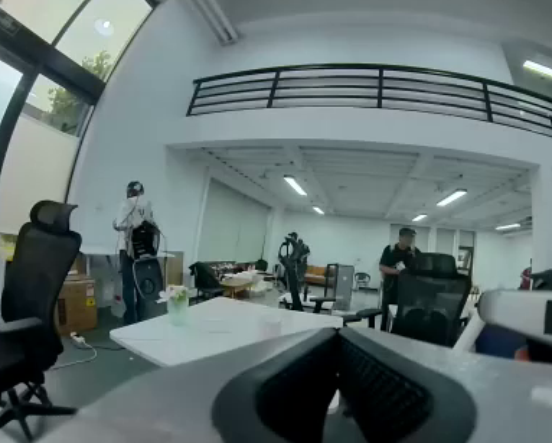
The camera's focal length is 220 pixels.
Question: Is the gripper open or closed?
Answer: The gripper looks closed or nearly closed, with its two dark fingers meeting at the far end.

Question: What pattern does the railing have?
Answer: It has a striped look, made by dark horizontal bars running between upright posts.

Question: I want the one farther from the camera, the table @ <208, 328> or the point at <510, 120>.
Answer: The point at <510, 120>

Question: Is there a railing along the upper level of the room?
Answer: Yes, a black railing runs along the upper level.

